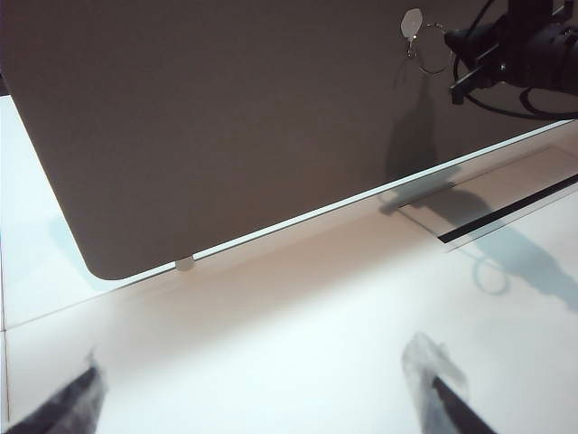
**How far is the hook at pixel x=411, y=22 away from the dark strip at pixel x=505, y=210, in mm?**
308 mm

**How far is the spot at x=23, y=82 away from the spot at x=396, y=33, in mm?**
377 mm

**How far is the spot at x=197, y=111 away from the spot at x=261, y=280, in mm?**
215 mm

